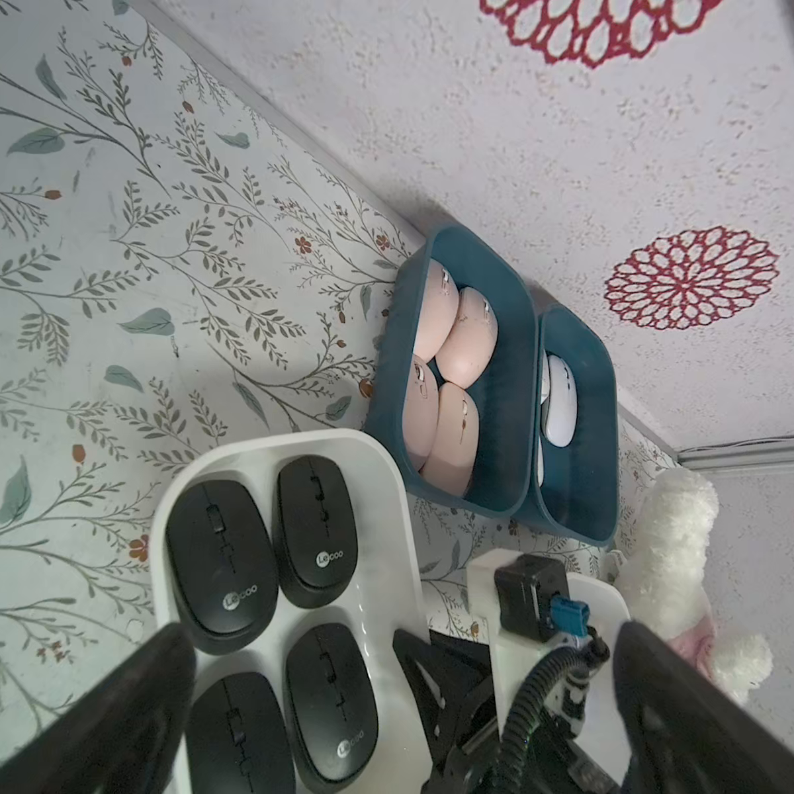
**Question:** Left or right: which way must the jaws travel to line up with the white tray at pixel 377,607? Use a full sentence.
**Answer:** Aligning the TCP with the white tray at pixel 377,607 requires a shift to the left.

**Question:** Needed: the hand-frame displacement taking the fingertips to the black mouse at pixel 329,682. Use a full sentence.
**Answer:** Along the gripper's own axes, the black mouse at pixel 329,682 is offset from the fingertips by 2.1 inches left, 8.0 inches down and 4.7 inches forward.

**Question:** The lilac oval wireless mouse at pixel 465,354 sits on which side of the fingers, left or right? Use a full sentence.
**Answer:** The lateral correction needed for the lilac oval wireless mouse at pixel 465,354 is to the right.

**Question:** Give the along-axis distance from the fingertip plane to the white tray at pixel 377,607. Use a full sentence.
**Answer:** The white tray at pixel 377,607 lies ahead of the gripper tips, along the gripper axis, by 6.8 inches.

